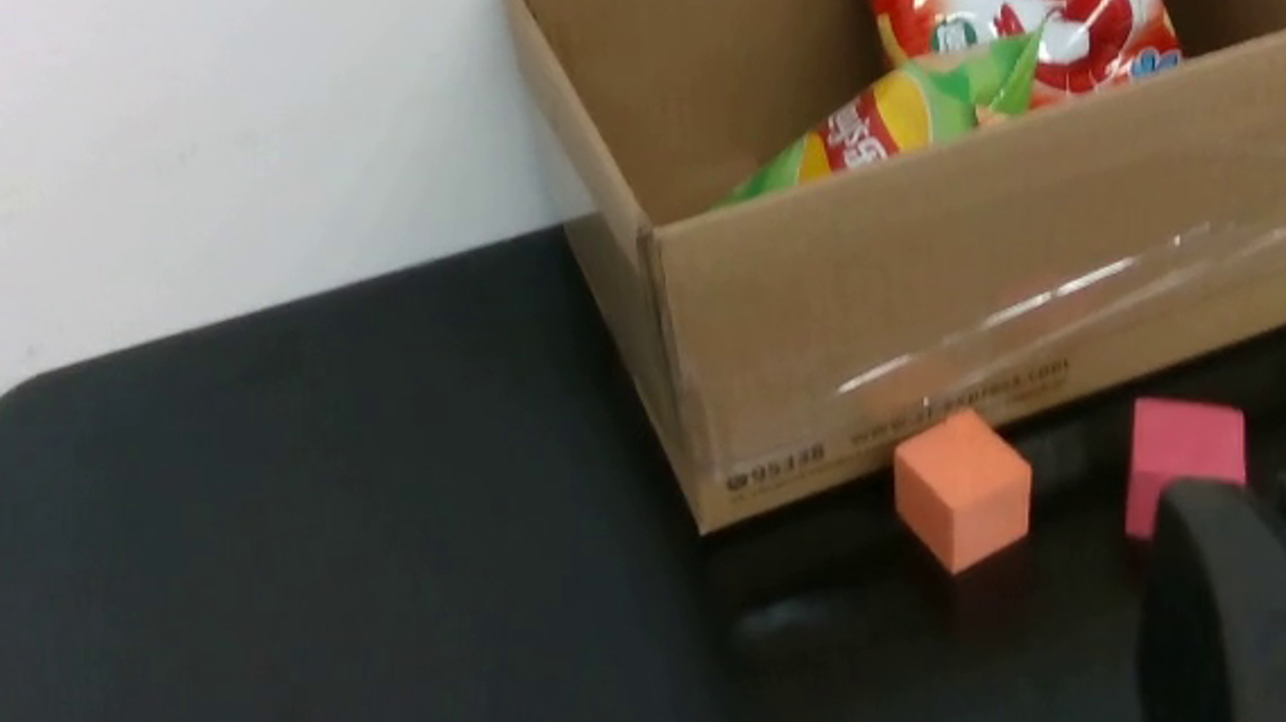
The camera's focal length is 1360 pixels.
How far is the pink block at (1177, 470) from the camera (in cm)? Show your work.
Real size ~ 4.1 cm
Edges: (1132, 467), (1245, 476)
Size in pixels = sqrt((1245 - 1132)**2 + (476 - 467)**2) = 113 px
Distance from the camera = focal length * real size / size in pixels = 1360 * 4.1 / 113 = 49.3 cm
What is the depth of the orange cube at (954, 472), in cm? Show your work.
Real size ~ 5.0 cm
Edges: (931, 430), (998, 550)
Size in pixels = sqrt((998 - 931)**2 + (550 - 430)**2) = 137 px
Distance from the camera = focal length * real size / size in pixels = 1360 * 5.0 / 137 = 49.6 cm
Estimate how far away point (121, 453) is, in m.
0.602
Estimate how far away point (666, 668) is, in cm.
48.4
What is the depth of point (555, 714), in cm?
47.3
